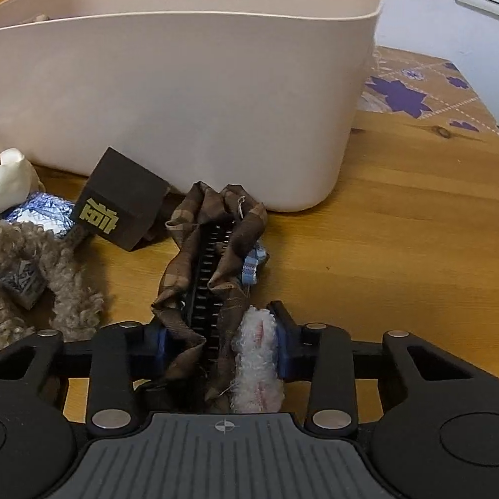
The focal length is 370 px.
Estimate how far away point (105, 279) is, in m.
0.190
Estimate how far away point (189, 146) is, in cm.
18.7
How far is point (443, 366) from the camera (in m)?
0.072
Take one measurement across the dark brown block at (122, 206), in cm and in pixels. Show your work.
Actual size: about 4.4 cm
Endpoints: (103, 238), (146, 169)
Size in the image = sqrt((146 - 103)^2 + (238 - 169)^2) = 81 px
